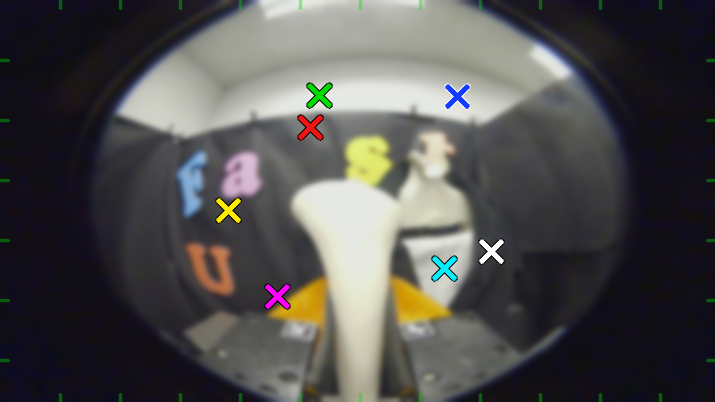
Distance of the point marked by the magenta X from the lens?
59.7 centimeters.

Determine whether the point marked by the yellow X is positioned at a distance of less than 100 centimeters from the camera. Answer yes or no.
Yes.

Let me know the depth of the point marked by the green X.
70.0 centimeters.

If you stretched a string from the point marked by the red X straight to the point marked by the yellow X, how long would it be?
52.1 centimeters.

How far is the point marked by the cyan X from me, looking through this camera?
21.3 centimeters.

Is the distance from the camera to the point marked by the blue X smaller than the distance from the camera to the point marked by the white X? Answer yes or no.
No.

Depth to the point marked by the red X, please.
67.0 centimeters.

